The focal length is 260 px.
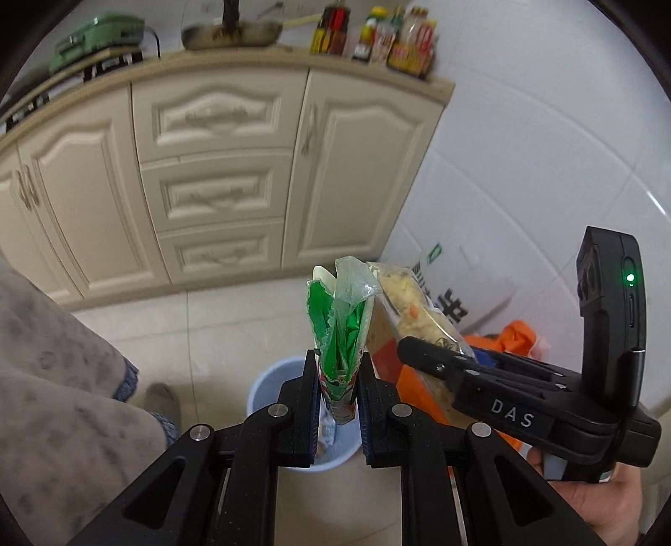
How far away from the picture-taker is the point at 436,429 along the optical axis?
0.068 metres

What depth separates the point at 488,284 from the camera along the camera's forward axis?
0.644 m

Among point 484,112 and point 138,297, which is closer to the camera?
point 484,112

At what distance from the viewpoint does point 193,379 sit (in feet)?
2.383

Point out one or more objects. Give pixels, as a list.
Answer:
- snack wrapper [419,311]
- light blue trash bin [268,390]

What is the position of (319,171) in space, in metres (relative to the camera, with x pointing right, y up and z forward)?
(-0.055, 0.323, 0.678)

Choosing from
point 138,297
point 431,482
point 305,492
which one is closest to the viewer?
point 431,482

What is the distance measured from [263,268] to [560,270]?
2.923 ft

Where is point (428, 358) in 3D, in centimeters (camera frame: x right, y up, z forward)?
(6.1, -4.6, 17.3)

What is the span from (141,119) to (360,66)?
0.510 meters

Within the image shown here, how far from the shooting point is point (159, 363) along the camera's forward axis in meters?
0.719

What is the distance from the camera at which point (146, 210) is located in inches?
22.27

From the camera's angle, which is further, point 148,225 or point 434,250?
point 434,250

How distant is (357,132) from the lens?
0.611 metres

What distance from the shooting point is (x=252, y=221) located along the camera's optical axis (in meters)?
0.742

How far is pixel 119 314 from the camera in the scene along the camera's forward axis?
0.762m

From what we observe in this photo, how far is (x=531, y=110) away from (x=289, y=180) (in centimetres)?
66.5

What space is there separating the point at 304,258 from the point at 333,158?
392 millimetres
